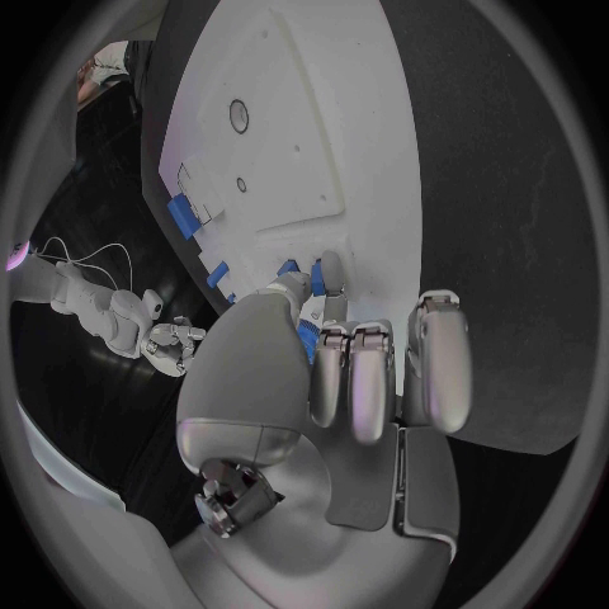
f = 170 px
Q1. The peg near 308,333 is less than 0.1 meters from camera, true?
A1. nope

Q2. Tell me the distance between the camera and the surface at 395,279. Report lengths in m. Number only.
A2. 0.119

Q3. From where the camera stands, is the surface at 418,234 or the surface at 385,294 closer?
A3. surface at 418,234

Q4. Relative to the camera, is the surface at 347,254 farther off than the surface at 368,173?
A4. yep

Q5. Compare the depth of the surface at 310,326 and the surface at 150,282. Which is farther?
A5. surface at 150,282

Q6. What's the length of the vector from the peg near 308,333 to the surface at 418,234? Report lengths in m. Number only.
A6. 0.164

